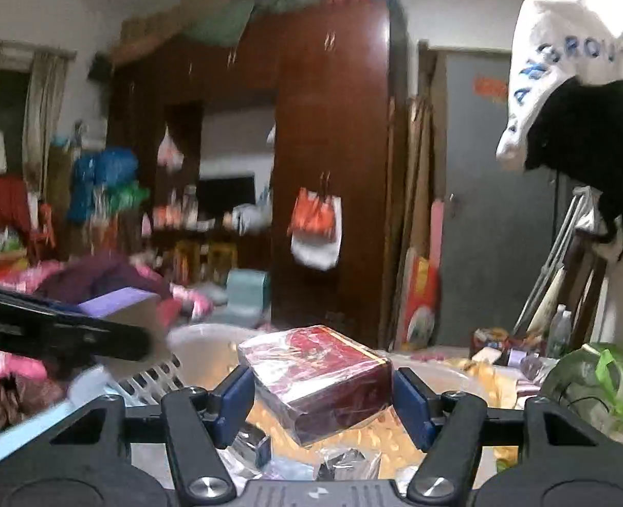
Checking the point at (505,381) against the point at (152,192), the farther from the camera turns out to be the point at (152,192).
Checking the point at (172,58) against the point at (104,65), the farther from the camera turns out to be the point at (104,65).
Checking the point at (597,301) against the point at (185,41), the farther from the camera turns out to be the point at (185,41).
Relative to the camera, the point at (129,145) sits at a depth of 3.13 meters.
